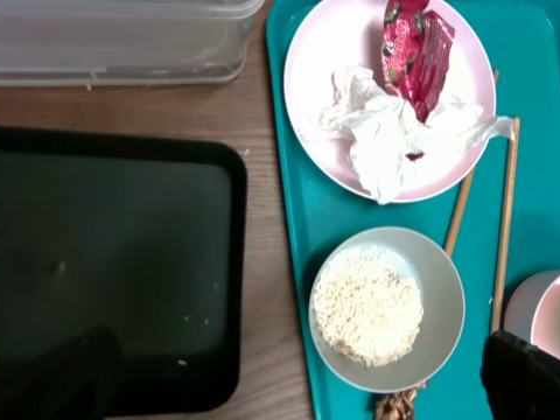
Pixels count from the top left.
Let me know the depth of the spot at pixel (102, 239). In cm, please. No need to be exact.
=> That's 29 cm.
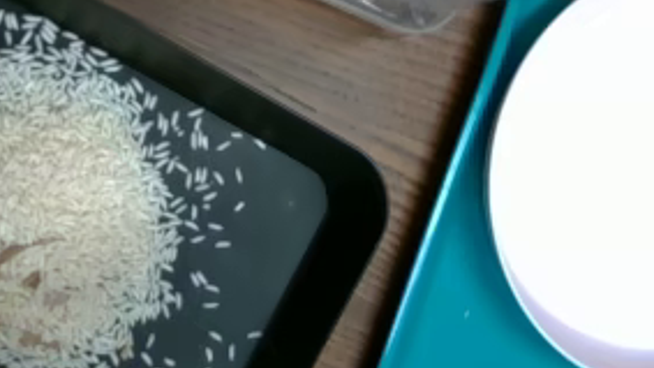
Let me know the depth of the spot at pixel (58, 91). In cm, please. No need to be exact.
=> That's 28 cm.
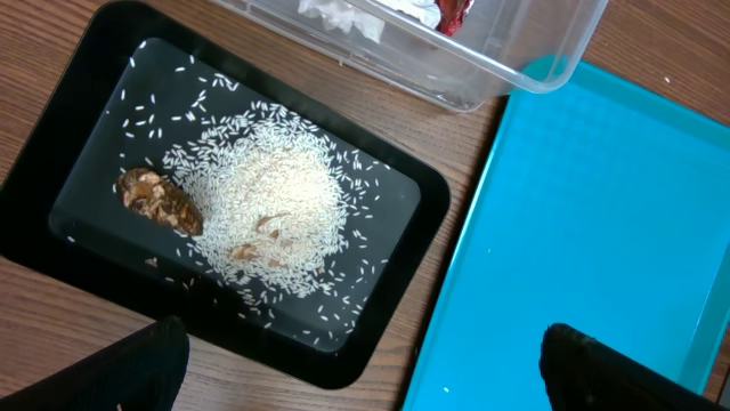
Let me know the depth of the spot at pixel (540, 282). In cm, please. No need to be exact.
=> That's 34 cm.
